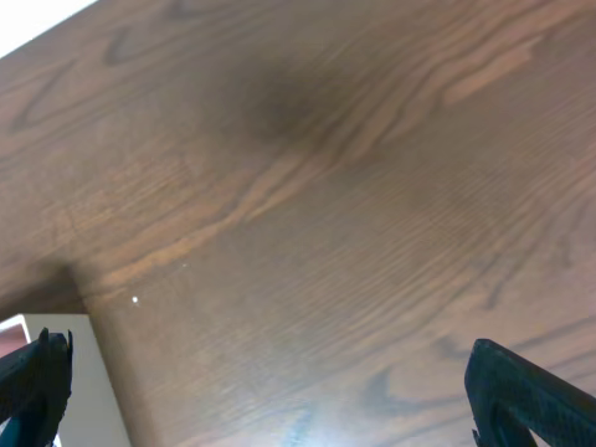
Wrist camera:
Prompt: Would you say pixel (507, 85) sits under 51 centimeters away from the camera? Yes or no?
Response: Yes.

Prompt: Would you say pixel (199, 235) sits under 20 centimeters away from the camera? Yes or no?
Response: No.

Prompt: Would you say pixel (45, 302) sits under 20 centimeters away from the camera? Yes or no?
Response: No.

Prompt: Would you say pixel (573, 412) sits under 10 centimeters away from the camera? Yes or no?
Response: Yes.

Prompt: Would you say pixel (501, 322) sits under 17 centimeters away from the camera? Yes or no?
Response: No.

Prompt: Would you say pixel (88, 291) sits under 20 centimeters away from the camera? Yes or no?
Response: No.

